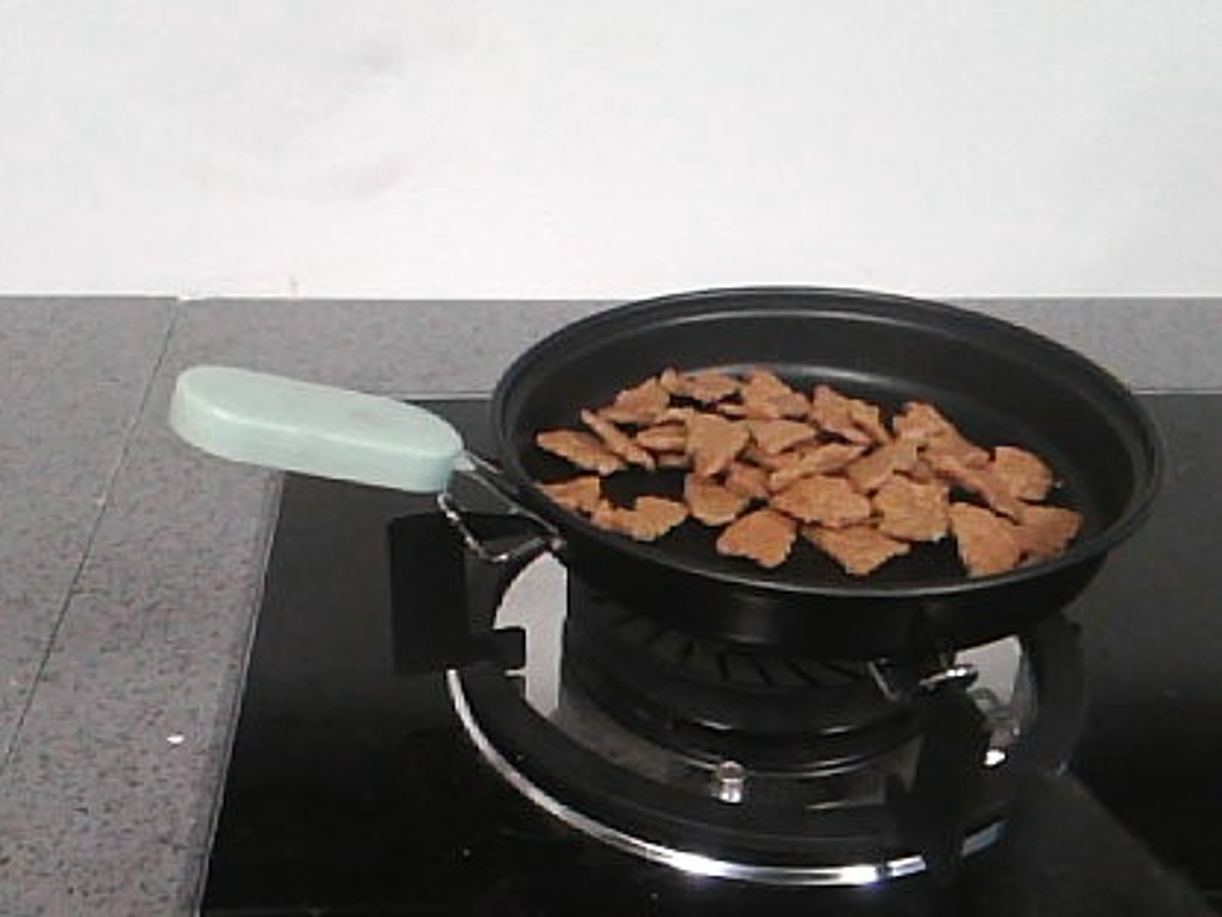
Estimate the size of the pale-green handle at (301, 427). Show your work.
True span ≈ 6.2 cm
Edge pixels: (175, 402), (457, 458)
Span in pixels = √((457 − 175)² + (458 − 402)²) = 288 px
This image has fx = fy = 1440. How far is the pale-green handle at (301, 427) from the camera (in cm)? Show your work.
Depth = focal length × true span / span in pixels = 1440 × 6.2 / 288 = 31.0 cm
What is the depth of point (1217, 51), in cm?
59.5
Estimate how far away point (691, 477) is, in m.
0.378
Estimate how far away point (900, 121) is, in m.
0.608
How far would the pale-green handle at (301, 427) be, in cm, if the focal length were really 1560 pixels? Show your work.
Depth = focal length × true span / span in pixels = 1560 × 6.2 / 288 = 33.6 cm
